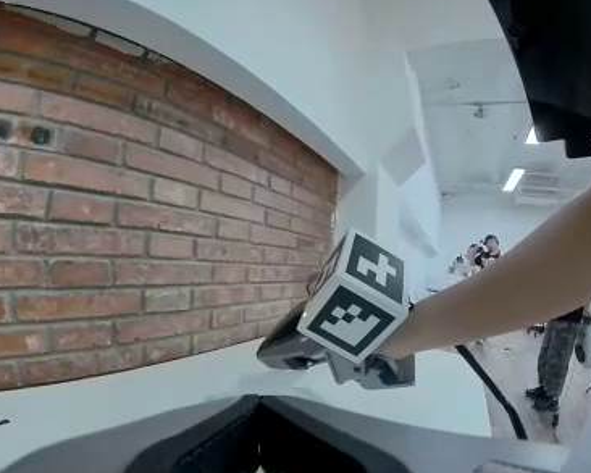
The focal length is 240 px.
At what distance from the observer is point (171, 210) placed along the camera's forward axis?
468 mm

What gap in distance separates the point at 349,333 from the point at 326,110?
2.436ft

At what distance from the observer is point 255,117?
0.683 meters

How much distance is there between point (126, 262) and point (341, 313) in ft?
1.330

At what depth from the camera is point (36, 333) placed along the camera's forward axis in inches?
9.23

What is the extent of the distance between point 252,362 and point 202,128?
0.560 metres

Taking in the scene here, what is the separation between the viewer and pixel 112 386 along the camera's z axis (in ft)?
0.929

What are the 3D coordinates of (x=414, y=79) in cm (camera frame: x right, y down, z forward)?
(61.6, -80.6, 114.7)

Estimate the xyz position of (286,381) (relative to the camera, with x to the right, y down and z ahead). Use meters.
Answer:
(-0.010, 0.285, 0.426)

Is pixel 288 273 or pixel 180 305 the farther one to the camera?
pixel 288 273

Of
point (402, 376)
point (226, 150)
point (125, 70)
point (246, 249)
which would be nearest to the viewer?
point (402, 376)

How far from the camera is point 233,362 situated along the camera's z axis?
48.4 centimetres

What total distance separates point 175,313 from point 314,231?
616 millimetres

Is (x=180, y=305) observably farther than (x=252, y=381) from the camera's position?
Yes

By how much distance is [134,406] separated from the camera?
0.255 metres

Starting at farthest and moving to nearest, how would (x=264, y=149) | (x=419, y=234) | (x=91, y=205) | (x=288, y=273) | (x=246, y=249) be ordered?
1. (x=419, y=234)
2. (x=288, y=273)
3. (x=264, y=149)
4. (x=246, y=249)
5. (x=91, y=205)

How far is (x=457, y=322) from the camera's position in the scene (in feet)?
0.574

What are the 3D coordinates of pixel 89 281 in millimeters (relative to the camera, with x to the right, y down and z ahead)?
(-351, 66, 323)

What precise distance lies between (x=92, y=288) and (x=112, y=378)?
17.0cm

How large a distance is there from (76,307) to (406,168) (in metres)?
1.368

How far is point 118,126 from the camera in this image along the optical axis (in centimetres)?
37.4

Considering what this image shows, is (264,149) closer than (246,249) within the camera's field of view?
No

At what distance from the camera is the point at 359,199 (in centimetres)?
106.0
